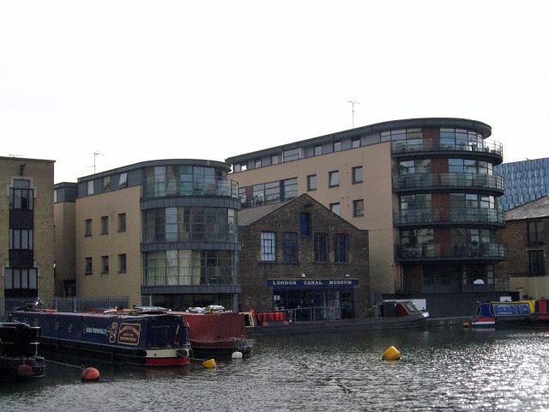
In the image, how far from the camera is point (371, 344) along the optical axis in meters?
43.5

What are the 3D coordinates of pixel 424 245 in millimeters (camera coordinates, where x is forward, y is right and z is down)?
(67750, 12229, 3189)

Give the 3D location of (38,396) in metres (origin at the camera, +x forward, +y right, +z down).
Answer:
(25.31, -7.21, 5.83)

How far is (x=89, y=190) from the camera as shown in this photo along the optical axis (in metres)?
62.7

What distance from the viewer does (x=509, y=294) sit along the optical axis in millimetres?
73062

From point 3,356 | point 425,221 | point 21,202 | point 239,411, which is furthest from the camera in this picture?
point 425,221

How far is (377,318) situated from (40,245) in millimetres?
23643

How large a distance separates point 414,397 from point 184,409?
6.60 metres

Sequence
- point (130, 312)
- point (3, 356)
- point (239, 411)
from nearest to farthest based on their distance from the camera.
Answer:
point (239, 411) < point (3, 356) < point (130, 312)

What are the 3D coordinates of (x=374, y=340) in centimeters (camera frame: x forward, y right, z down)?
(4672, 563, 756)

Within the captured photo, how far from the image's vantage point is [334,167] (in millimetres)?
72188

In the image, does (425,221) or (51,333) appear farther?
(425,221)

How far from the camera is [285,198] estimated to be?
251 feet

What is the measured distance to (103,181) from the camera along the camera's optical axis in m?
61.3

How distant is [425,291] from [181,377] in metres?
41.4

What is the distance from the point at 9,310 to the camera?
169 feet

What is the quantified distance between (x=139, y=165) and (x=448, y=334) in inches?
917

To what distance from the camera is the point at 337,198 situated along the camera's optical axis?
237 feet

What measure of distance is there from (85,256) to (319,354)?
1129 inches

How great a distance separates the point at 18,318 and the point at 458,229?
123ft

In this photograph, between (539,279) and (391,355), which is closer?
(391,355)

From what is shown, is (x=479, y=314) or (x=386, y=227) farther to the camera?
(x=386, y=227)

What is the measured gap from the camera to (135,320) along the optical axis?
34.2 meters
